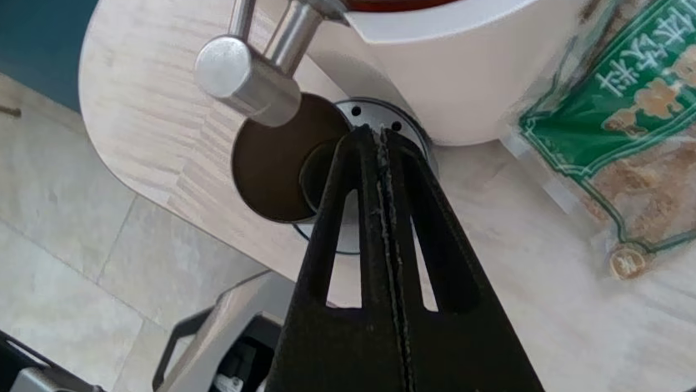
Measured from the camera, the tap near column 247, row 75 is 19.8 centimetres away.
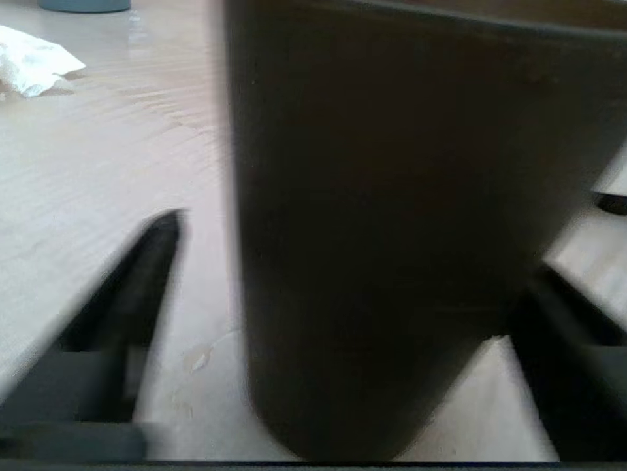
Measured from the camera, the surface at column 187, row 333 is 17.2 centimetres away.
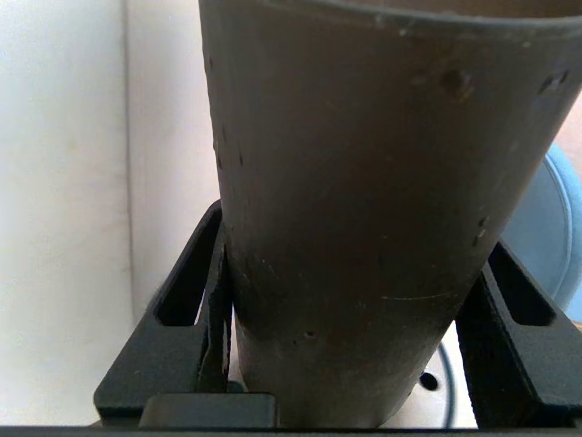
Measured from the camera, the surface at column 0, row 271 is 12.0 centimetres away.
